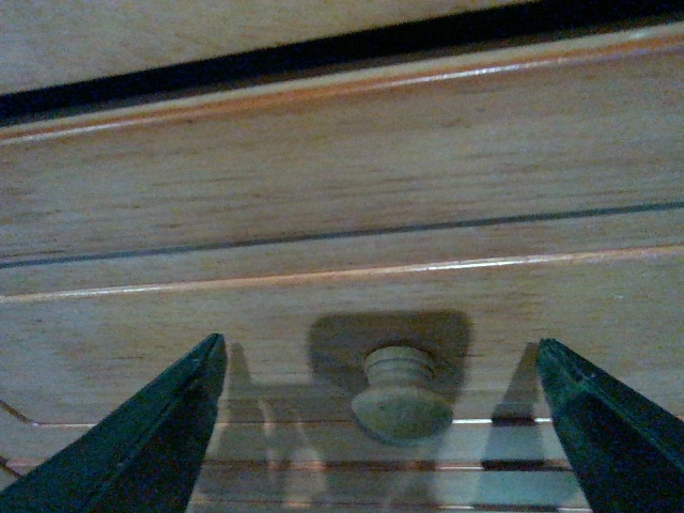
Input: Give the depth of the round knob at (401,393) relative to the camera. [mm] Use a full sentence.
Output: The camera is separated from the round knob at (401,393) by 97mm.
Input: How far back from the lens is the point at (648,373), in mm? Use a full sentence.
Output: The photo places the point at (648,373) at a depth of 108mm.
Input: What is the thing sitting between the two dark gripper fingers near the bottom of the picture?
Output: It is a round knob that sticks out from the furniture front.
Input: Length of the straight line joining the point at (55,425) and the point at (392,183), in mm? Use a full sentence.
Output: Taking depth into account, the point at (55,425) and the point at (392,183) are 158mm apart.
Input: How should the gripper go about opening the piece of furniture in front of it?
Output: Close the fingers gently around the neck of the knob and pull straight back slowly.
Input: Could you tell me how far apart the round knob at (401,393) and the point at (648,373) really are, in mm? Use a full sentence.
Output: A straight line from the round knob at (401,393) to the point at (648,373) would be 66mm long.
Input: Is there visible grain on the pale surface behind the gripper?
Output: Yes, there is.
